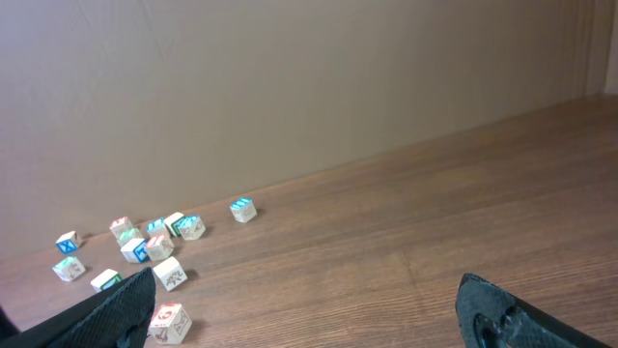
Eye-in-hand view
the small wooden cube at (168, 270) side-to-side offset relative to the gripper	19.2 cm to the left
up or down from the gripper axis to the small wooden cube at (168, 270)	down
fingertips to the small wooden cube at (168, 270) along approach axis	26.2 cm
